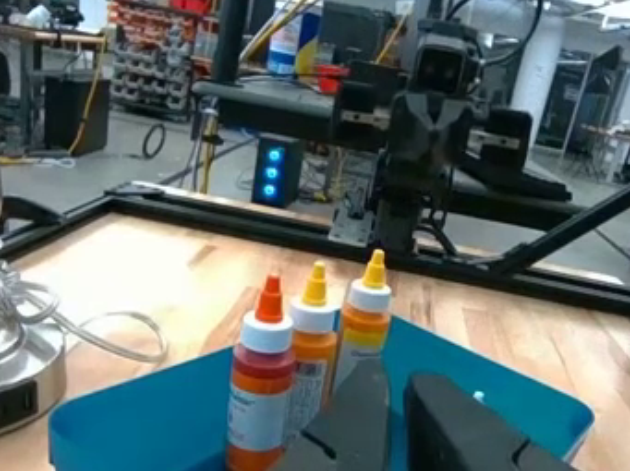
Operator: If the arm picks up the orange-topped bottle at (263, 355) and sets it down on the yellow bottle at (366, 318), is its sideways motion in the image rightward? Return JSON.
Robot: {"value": "yes"}
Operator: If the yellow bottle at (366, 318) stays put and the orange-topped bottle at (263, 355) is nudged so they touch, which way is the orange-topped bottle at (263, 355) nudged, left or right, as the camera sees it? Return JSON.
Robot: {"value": "right"}
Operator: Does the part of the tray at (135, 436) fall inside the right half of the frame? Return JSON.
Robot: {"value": "no"}
